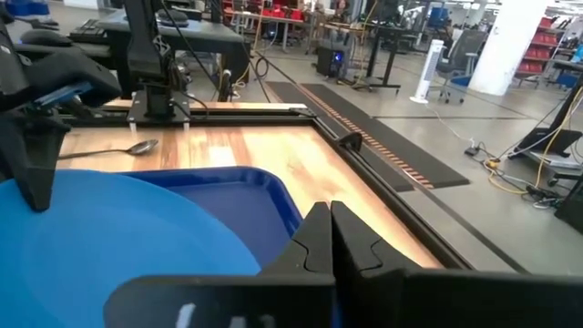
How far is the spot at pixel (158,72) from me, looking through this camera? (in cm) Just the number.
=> 57.3
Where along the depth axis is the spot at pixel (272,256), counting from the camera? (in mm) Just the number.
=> 359
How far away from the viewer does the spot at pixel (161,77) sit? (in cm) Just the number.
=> 58.8
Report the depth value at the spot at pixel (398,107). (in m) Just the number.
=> 4.137
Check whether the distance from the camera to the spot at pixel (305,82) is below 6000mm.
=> yes
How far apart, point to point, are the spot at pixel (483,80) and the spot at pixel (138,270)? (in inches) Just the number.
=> 235.1
